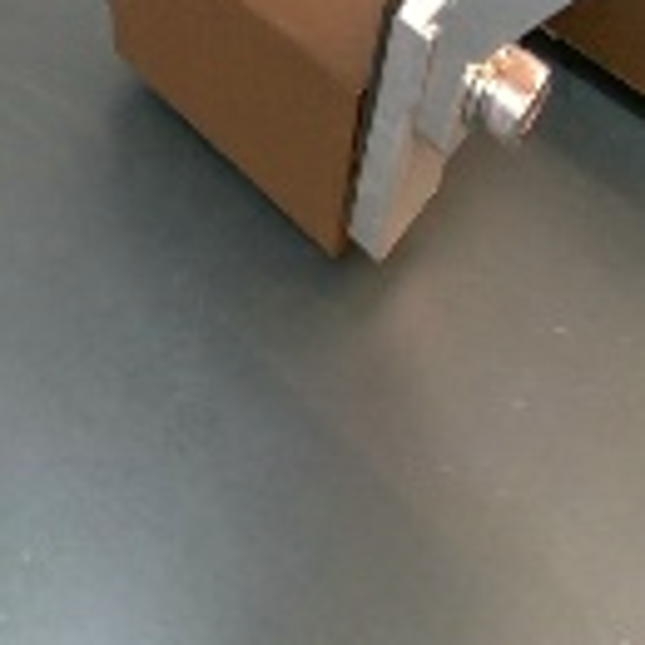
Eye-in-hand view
(1) Work out how far point (x=52, y=86) is from the camera's viewpoint. Use meters.
Solution: About 0.158 metres.
(2) Could you check if point (x=409, y=191) is closer to the camera than 0.2 metres?
Solution: Yes.
(3) If I'm looking through this camera, how far away is point (x=260, y=42) in meters?
Solution: About 0.134 metres.
